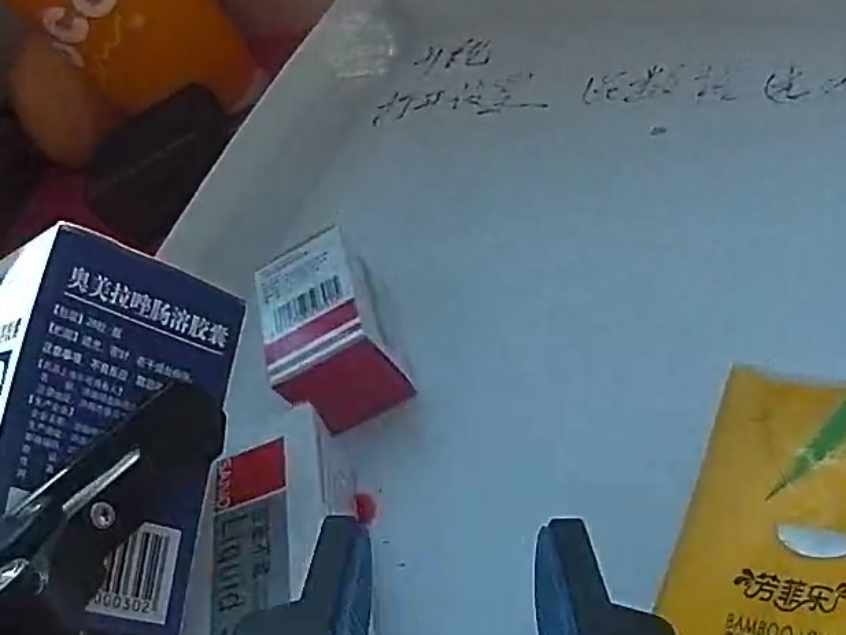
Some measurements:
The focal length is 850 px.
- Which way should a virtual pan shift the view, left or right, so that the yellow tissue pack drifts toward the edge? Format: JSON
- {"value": "left"}
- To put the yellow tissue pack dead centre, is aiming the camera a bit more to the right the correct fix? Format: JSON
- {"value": "yes"}
